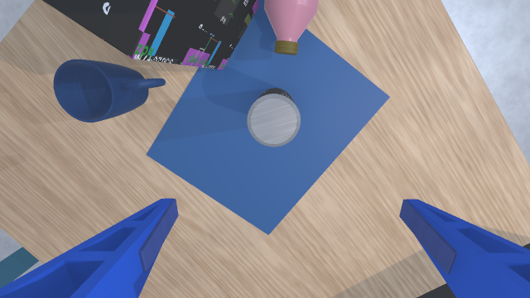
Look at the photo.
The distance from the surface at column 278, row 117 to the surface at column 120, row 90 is 200 mm.
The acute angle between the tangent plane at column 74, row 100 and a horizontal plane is 89 deg.
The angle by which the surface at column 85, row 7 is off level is 0 deg.
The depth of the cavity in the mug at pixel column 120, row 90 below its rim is 89 mm.
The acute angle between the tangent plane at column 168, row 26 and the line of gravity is 0 deg.
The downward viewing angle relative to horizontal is 73 deg.
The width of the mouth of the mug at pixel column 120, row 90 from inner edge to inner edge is 67 mm.
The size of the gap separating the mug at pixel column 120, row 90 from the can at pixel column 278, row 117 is 123 mm.
